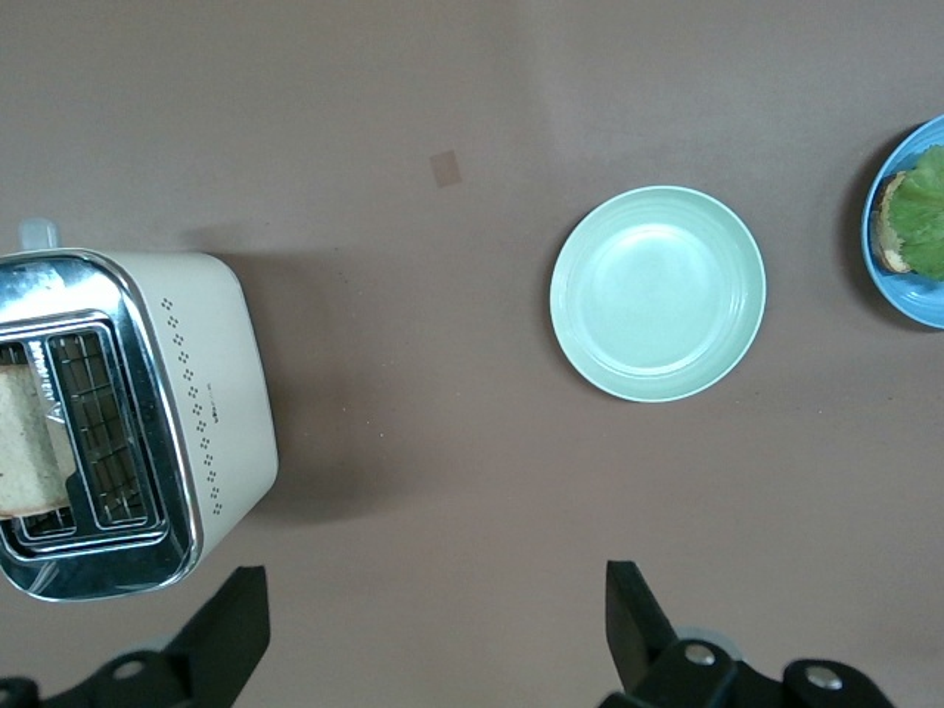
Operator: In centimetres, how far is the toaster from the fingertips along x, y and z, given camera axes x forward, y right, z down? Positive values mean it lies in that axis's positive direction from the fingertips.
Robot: [22.7, -22.2, -0.8]
